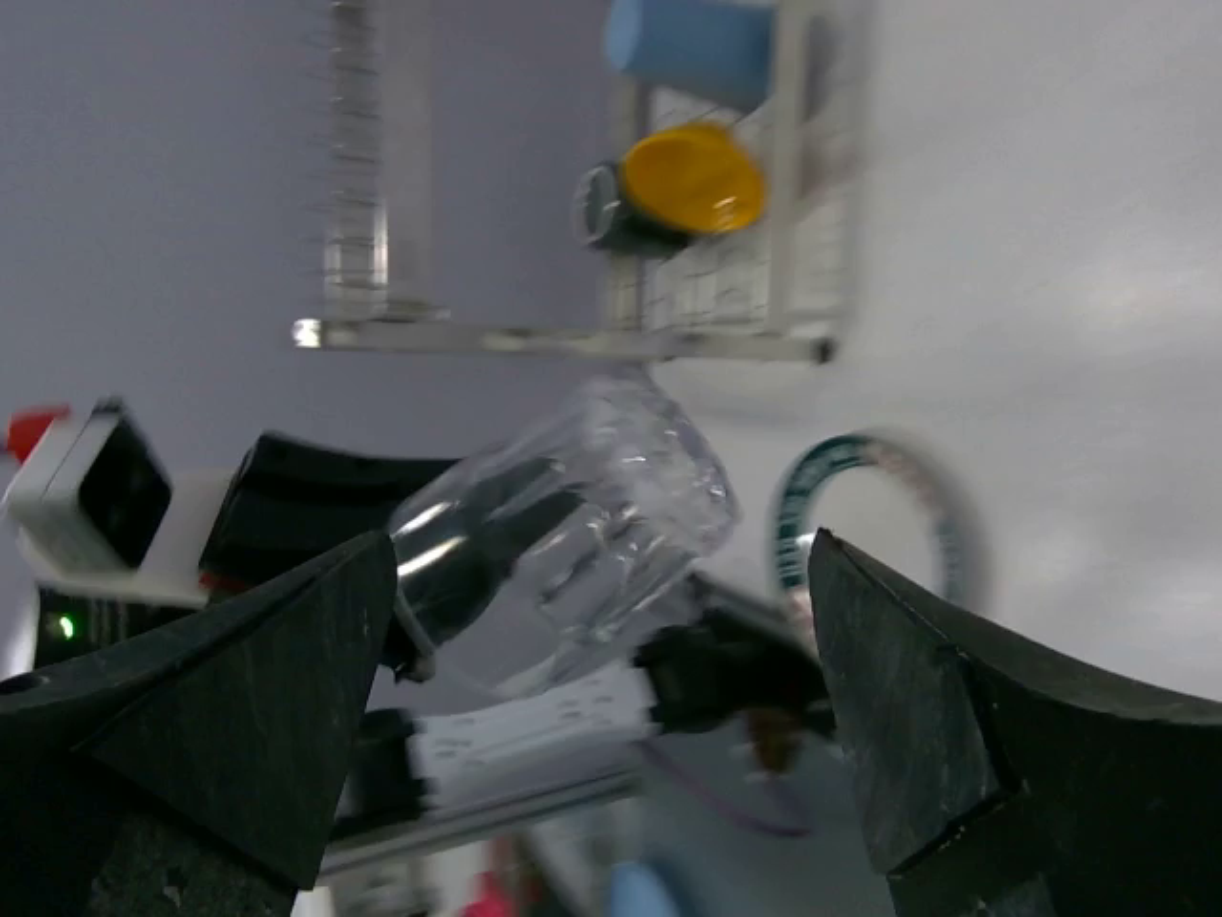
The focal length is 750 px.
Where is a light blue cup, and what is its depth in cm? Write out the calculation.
Pixel: (701, 48)
Edges: (605, 40), (769, 61)
Size in the image = √((769 - 605)² + (61 - 40)²) = 165 px
Actual size ≈ 13.5 cm
Distance = focal length × actual size / size in the image = 750 × 13.5 / 165 = 61.4 cm
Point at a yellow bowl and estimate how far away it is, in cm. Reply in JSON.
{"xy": [690, 172], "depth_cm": 66.3}
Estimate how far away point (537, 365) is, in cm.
89.8
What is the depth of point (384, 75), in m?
0.47
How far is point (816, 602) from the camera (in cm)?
14.2
